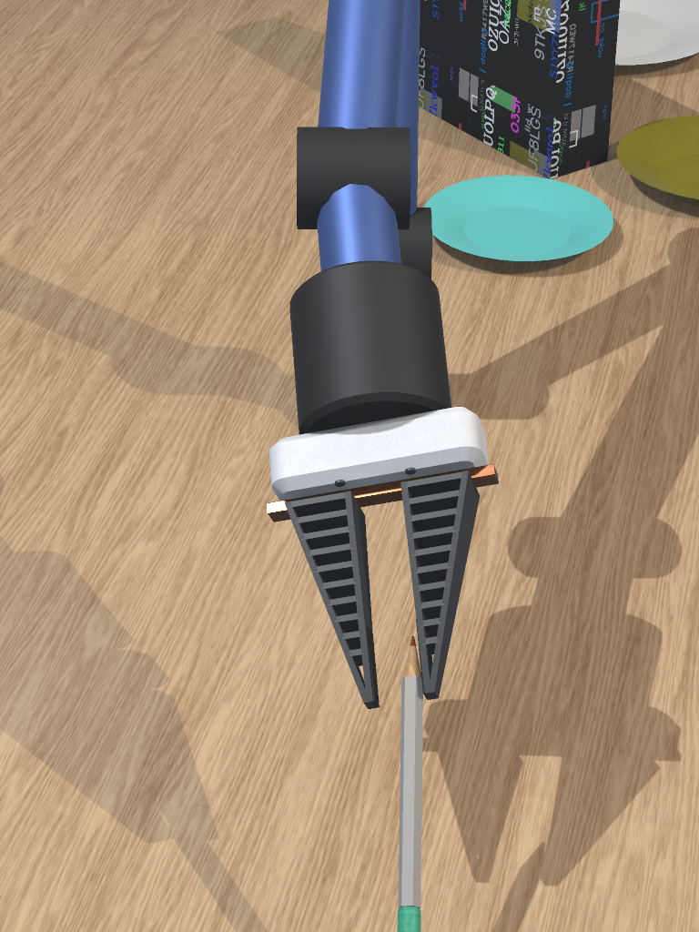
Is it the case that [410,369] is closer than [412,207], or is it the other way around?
[410,369]

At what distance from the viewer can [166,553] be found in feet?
4.13

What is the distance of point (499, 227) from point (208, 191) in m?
0.23

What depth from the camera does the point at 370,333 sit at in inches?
40.32

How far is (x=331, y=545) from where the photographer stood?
1.02 m

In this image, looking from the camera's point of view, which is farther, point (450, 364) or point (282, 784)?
point (450, 364)

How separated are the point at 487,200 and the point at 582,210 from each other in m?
0.07

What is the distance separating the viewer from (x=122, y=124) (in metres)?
1.76

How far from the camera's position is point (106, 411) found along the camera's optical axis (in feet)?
4.56

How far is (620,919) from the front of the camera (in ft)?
3.33

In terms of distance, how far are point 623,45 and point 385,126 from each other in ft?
2.78

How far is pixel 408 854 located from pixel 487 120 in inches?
35.30

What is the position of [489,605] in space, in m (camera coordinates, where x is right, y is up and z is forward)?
(0.079, -0.079, 1.220)

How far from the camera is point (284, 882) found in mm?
1034

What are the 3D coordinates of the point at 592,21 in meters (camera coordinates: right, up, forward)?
(0.183, 0.334, 1.629)

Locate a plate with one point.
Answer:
(519, 217)

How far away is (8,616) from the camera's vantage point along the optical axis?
120.7 centimetres

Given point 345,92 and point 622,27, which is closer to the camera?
point 345,92
